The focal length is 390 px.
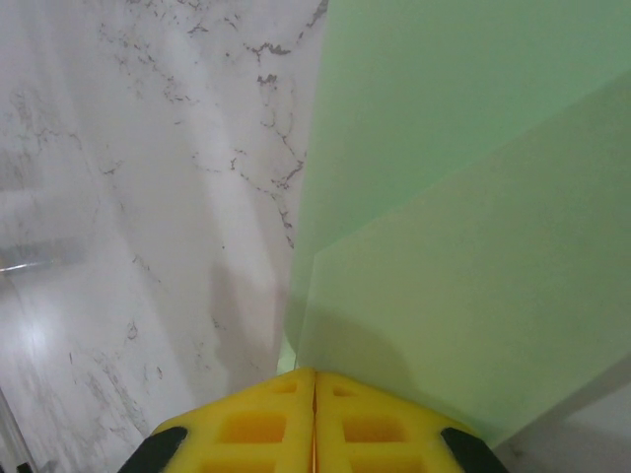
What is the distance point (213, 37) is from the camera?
0.342ft

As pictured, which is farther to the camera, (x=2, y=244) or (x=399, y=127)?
(x=2, y=244)

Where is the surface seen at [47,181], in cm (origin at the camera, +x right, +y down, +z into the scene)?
(-16.0, -3.5, 23.0)

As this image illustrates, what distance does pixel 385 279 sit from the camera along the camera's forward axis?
76 mm

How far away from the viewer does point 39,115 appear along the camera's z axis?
0.725 ft

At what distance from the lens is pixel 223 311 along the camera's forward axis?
0.120 m

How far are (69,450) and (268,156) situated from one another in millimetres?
324

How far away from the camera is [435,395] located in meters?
0.072

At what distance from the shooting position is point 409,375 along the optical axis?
2.96 inches

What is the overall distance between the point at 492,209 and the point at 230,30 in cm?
8.0

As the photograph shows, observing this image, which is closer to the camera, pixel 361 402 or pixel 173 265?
pixel 361 402

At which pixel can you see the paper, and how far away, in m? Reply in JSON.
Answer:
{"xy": [473, 197], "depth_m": 0.062}

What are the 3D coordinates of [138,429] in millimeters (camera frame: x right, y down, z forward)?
(-85, 92, 186)

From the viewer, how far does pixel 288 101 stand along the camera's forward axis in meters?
0.089

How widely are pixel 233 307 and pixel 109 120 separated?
0.099 meters

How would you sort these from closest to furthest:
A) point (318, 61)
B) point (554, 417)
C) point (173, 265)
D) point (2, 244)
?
point (554, 417), point (318, 61), point (173, 265), point (2, 244)

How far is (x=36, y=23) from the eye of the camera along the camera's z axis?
0.657 feet

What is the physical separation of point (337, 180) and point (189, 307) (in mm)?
80
